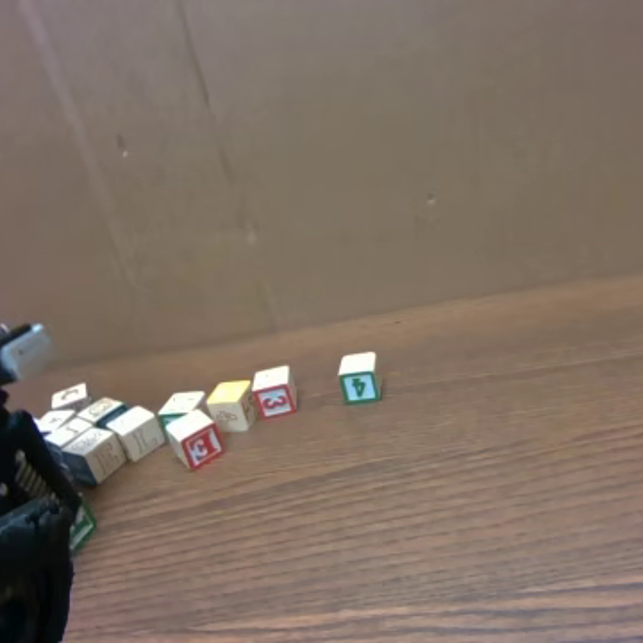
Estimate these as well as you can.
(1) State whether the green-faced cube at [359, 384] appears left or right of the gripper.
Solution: left
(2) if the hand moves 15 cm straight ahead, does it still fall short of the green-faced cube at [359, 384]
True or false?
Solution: true
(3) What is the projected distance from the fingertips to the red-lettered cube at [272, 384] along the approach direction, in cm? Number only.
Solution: 34.2
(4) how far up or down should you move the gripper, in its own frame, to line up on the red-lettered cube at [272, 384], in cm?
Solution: down by 17.8
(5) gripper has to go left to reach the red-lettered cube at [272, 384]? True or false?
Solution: true
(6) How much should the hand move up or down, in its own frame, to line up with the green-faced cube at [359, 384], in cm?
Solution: down by 17.6
